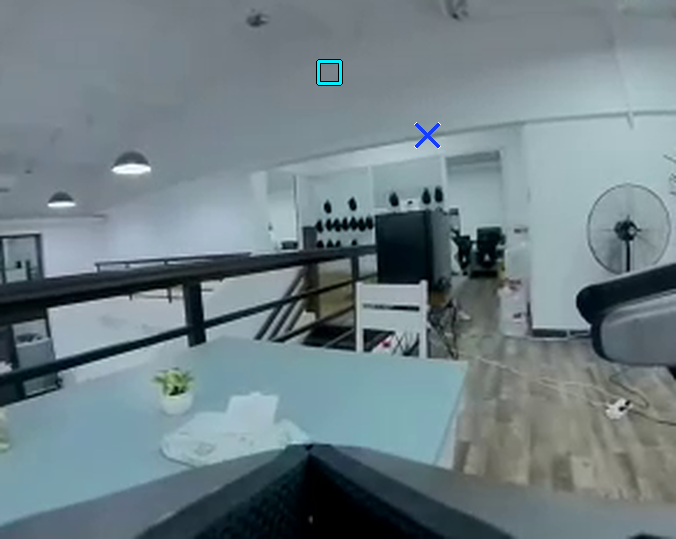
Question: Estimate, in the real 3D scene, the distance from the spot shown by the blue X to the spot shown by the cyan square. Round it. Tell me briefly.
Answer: Estimated: 1.4 metres.

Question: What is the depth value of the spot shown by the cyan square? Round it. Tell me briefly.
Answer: It's 3.7 metres away.

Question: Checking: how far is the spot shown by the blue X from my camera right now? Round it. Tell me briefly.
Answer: The spot shown by the blue X sits about 3.5 metres away.

